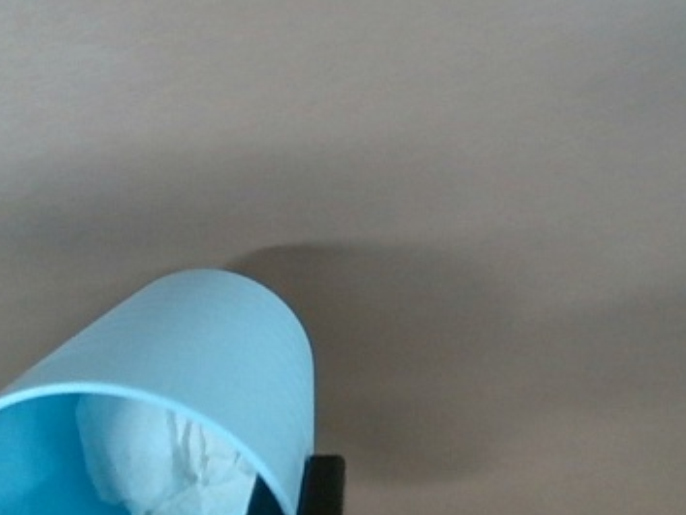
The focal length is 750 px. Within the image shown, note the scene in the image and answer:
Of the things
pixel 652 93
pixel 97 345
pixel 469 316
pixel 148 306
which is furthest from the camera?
pixel 469 316

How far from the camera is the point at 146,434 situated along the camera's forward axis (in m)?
0.191

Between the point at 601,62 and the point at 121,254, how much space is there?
0.144 meters

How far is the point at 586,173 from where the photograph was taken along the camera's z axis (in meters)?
0.204

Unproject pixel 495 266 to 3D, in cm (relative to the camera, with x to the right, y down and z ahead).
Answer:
(4.3, 0.2, 21.3)

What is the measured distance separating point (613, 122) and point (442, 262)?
6.0 centimetres

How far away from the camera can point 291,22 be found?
0.199m

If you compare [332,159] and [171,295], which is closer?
[171,295]

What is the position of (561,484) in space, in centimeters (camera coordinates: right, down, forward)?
(6.6, 6.9, 23.0)

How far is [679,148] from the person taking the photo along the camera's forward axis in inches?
7.86

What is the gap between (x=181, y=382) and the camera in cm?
13.3

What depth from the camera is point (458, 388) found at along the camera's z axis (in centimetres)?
22.4

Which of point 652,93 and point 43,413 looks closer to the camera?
point 43,413

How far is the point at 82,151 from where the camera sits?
210 mm

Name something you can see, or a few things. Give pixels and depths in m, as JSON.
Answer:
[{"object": "cup wall", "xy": [165, 378], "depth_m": 0.132}]

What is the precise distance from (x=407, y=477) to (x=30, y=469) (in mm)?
112

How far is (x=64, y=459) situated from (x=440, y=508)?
114 mm

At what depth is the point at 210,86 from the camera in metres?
0.205
